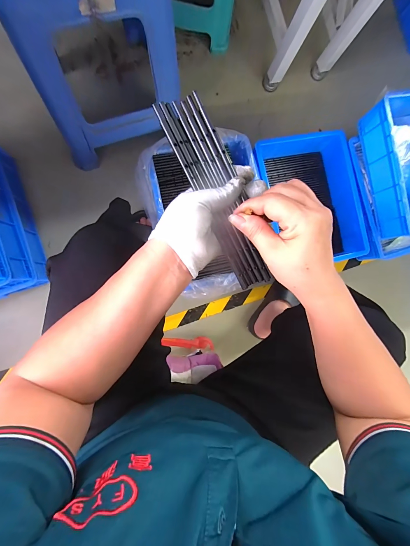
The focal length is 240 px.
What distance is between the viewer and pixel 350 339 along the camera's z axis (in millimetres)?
257

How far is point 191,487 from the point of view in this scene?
17.8 cm

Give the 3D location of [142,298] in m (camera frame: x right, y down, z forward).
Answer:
(-0.063, 0.026, 0.243)

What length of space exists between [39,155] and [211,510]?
0.903 m

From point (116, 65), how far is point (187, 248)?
87.1 centimetres

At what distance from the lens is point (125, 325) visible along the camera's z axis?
0.810ft

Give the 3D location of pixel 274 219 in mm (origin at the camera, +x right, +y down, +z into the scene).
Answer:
(66, -50, 226)

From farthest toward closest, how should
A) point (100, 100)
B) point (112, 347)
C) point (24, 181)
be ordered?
point (100, 100)
point (24, 181)
point (112, 347)

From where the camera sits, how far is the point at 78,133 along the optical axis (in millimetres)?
602

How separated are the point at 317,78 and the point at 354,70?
0.546 meters

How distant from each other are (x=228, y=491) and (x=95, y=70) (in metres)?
1.027

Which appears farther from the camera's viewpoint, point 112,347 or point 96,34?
point 96,34

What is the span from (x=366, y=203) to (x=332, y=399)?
706 mm

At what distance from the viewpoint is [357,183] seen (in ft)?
2.581

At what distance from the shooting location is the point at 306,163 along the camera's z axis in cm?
86.4

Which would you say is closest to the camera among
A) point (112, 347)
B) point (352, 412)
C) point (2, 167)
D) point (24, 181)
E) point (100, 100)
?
point (112, 347)

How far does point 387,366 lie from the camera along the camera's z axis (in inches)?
10.69

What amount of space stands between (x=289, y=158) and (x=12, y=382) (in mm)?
934

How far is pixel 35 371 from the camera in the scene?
0.776ft

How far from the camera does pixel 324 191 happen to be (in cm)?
89.0

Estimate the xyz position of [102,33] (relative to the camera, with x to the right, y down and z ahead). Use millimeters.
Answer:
(-324, -757, 755)

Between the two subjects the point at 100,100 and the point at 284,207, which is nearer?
the point at 284,207

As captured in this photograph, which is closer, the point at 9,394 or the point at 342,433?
the point at 9,394
